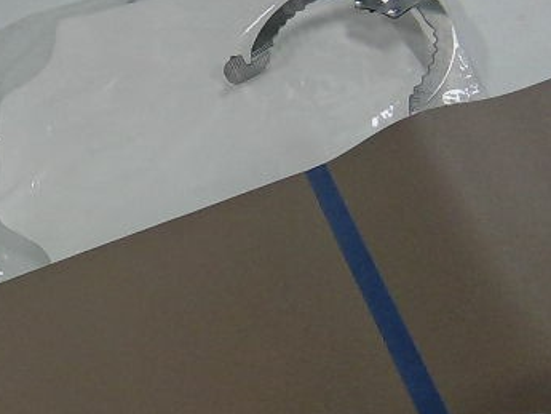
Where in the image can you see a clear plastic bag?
[152, 125]

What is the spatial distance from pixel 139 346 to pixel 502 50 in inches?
12.97

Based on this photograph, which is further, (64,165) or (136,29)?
(136,29)

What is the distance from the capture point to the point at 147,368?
31.0 cm

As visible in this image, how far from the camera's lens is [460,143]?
0.35m

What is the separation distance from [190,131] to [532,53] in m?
0.23

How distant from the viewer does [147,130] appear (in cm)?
51.1

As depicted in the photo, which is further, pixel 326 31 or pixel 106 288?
pixel 326 31

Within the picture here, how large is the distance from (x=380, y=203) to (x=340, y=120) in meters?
0.17

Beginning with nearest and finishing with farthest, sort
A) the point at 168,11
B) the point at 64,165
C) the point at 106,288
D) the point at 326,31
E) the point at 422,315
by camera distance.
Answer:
the point at 422,315
the point at 106,288
the point at 64,165
the point at 326,31
the point at 168,11

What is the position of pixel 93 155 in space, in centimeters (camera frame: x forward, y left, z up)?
(50.5, 12.6, 3.6)

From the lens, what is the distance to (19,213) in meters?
0.49

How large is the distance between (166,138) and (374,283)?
23.5 cm

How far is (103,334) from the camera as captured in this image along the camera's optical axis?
1.053 ft

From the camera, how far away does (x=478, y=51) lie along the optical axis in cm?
51.6

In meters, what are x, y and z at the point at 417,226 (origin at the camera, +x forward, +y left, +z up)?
(0.328, -0.060, -0.008)

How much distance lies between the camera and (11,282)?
1.123ft

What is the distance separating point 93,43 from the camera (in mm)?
568
